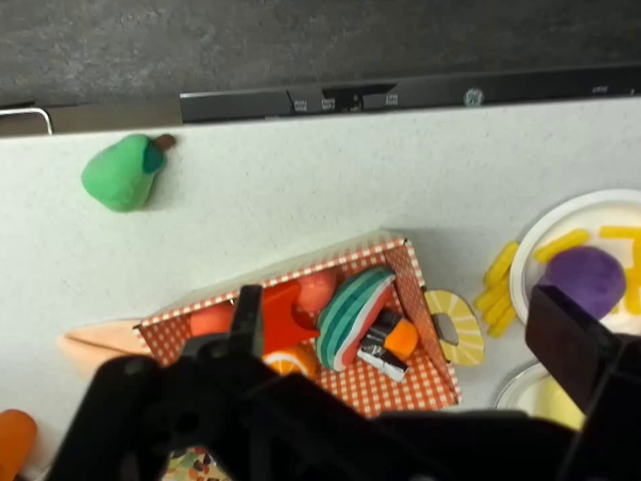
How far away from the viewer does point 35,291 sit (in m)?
0.55

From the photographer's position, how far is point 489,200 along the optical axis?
502mm

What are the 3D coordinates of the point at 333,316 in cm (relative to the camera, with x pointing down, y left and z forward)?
(7.7, -1.3, 49.5)

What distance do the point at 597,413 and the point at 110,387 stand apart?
94 millimetres

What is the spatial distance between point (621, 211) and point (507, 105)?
156mm

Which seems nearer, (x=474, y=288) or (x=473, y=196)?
(x=473, y=196)

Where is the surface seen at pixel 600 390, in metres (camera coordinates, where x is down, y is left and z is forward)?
(0.029, -0.054, 0.097)

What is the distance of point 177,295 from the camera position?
21.61 inches

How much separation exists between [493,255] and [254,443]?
18.49 inches

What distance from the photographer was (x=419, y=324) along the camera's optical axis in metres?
0.49

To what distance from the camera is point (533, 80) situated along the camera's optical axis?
509mm

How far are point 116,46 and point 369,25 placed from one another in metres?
0.68

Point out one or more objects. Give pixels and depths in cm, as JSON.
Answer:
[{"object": "watermelon plushie", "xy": [350, 320], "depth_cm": 48.7}, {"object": "box", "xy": [432, 321], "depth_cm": 44.4}]

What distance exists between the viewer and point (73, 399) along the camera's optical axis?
606mm

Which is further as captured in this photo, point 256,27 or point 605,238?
point 256,27

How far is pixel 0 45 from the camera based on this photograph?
1.33 metres

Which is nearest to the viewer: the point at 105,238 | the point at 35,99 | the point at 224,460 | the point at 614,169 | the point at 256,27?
the point at 224,460

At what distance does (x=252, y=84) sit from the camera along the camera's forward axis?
1325mm
